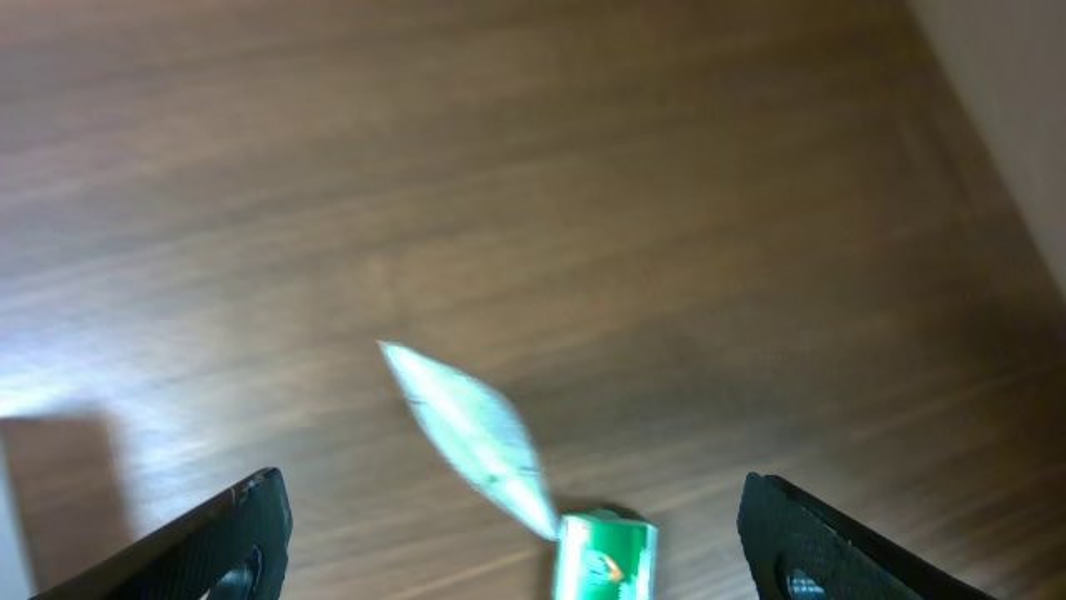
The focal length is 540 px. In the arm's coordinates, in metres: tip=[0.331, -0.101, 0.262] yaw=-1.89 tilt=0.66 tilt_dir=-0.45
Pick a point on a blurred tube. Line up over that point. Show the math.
Blurred tube: pixel (475, 437)
Spot straight below the gripper: (488, 443)
Gap right in the picture ≈ -0.009 m
Gap up in the picture ≈ 0.004 m
Picture right, in the arm's axes = (cos(yaw), sin(yaw)) = (cos(-1.89), sin(-1.89)) = (-0.314, -0.949)
Picture up, in the arm's axes = (-sin(yaw), cos(yaw)) = (0.949, -0.314)
Move = gap right × picture right + gap up × picture up = -0.009 × (-0.314, -0.949) + 0.004 × (0.949, -0.314) = (0.007, 0.007) m
Target = tip + move = (0.331, -0.101) + (0.007, 0.007) = (0.338, -0.094) m
Length of the move = √(0.007² + 0.007²) = 0.010 m
Lined up before the move (within 0.02 m)? 0.010 < 0.02, so yes
